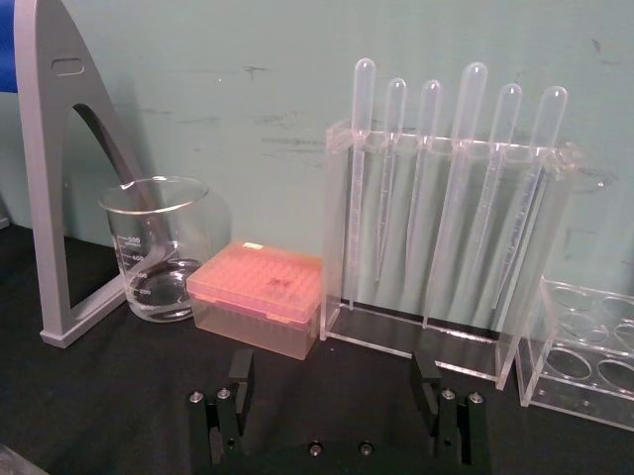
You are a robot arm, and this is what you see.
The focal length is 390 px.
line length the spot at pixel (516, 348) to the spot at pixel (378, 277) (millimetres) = 131
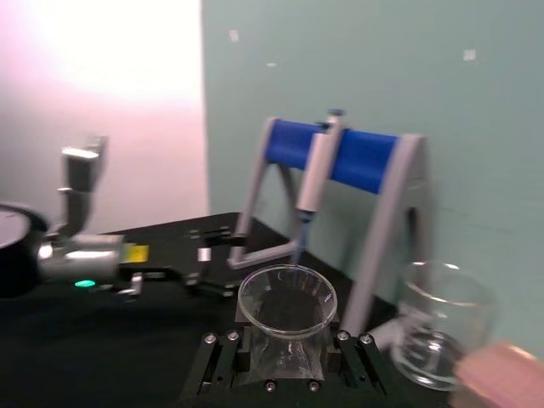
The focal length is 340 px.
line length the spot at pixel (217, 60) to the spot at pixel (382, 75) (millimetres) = 597
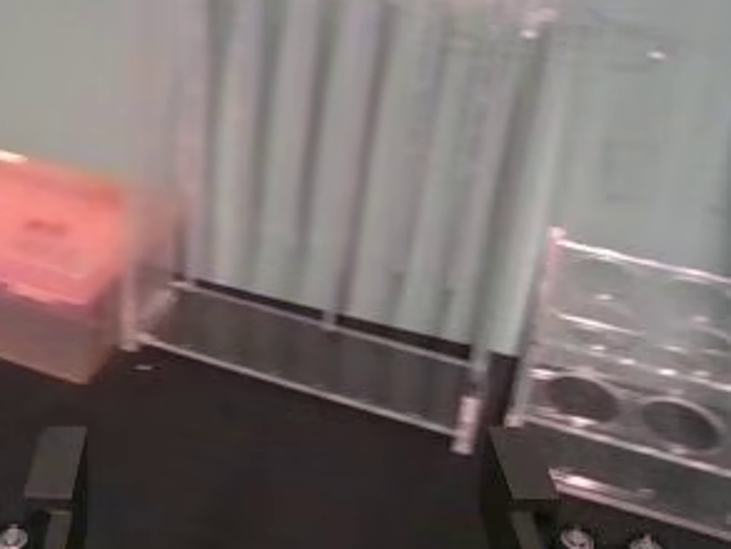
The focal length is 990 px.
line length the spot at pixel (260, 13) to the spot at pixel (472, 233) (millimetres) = 131
